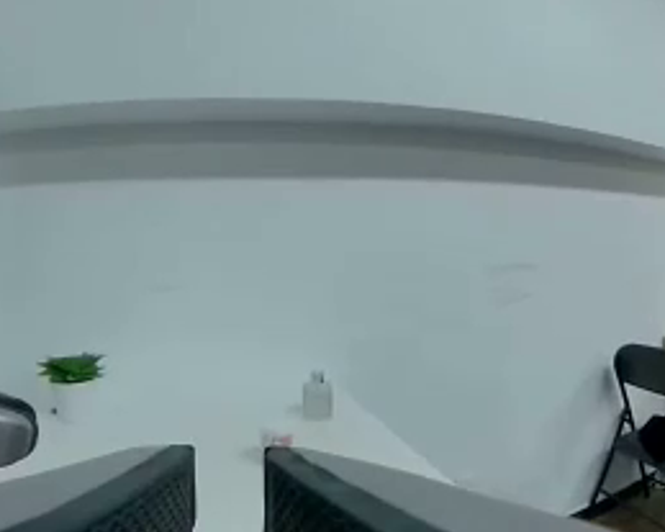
Estimate the real-world distance between pixel (211, 116) and pixel (255, 160). Answer in a sentence.
I get 16.8 cm.
How far back from the lens is pixel (139, 204)? Tell me briefly.
92.3 cm from the camera.
Length of the straight line joining pixel (52, 183) and pixel (42, 119)? Tell me briefly.
Looks like 17.7 cm.
Between pixel (139, 204) and pixel (219, 8), how far is it? Tell me briefly.
approx 55.1 cm
From where this photo was taken, how far away is pixel (255, 160)? Answer in a sentence.
I'd say 103.0 cm.
Is it pixel (288, 494) or pixel (42, 119) that's farther from the camera? Answer in a sentence.
Pixel (42, 119), it's more distant.
Tell me the distance between the camera and pixel (52, 183). Answer in a sentence.
The depth is 84.4 cm.
